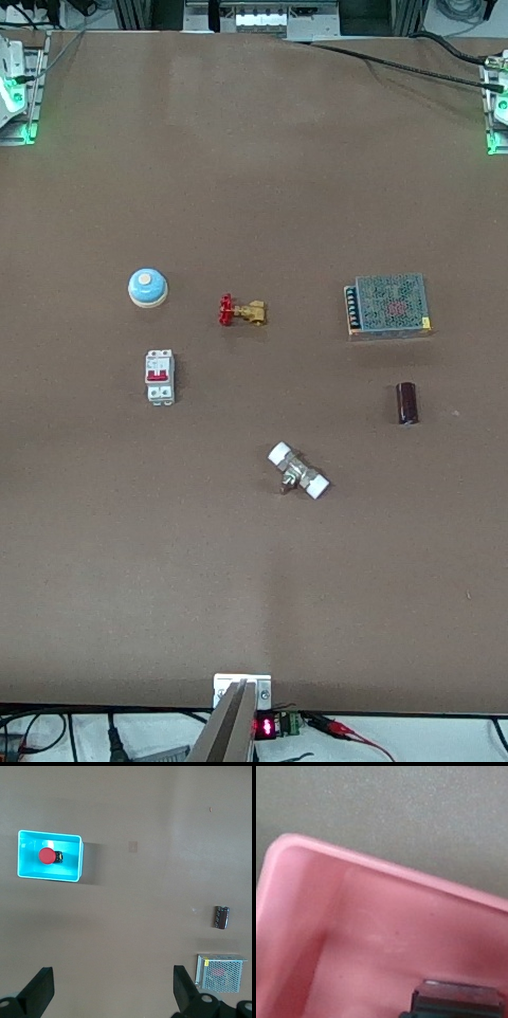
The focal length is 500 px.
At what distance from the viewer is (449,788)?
213 millimetres

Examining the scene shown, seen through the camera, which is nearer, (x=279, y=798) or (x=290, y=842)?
(x=290, y=842)

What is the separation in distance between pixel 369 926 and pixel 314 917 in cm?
2.9

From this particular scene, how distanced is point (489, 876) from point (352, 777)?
0.07 metres

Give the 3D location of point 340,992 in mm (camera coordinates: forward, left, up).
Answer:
(226, 17, -44)

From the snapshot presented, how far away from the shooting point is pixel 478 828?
21.2cm

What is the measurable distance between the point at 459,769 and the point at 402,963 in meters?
0.09

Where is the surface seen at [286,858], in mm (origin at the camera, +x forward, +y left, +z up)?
(157, 28, 10)

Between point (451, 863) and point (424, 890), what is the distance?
17 mm

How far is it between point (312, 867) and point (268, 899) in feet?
0.09

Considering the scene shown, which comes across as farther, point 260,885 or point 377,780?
point 377,780

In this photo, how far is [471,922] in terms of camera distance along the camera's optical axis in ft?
0.70

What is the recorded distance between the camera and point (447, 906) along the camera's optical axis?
0.21 metres

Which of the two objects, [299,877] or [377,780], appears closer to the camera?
[299,877]

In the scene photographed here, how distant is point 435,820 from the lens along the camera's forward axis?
0.704ft

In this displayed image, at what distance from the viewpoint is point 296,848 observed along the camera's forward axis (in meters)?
0.15

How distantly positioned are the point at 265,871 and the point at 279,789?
8.2 centimetres

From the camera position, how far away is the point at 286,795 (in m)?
0.22

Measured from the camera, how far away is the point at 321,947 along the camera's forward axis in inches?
8.82

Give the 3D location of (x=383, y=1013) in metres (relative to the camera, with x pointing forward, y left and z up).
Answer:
(0.223, -0.001, -0.053)

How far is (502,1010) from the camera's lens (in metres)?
0.17
